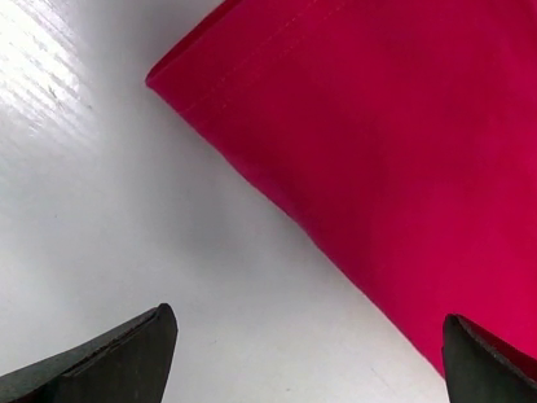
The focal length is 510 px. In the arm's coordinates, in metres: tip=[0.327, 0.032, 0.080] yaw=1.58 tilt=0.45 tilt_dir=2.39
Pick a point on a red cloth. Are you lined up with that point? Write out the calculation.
Red cloth: pixel (500, 130)
Where the gripper would land: (259, 217)
Offset right in the picture ≈ 0.102 m
Offset up in the picture ≈ 0.029 m
Picture right, in the arm's axes = (cos(yaw), sin(yaw)) = (cos(1.58), sin(1.58)) = (-0.009, 1.000)
Picture up, in the arm's axes = (-sin(yaw), cos(yaw)) = (-1.000, -0.009)
Move = offset right * picture right + offset up * picture up = 0.102 * (-0.009, 1.000) + 0.029 * (-1.000, -0.009) = (-0.030, 0.102) m
Target = tip + move = (0.327, 0.032) + (-0.030, 0.102) = (0.297, 0.134) m
Distance to move = sqrt((-0.030)^2 + 0.102^2) = 0.106 m
Lined up (within 0.02 m)? 0.106 >= 0.02, so no
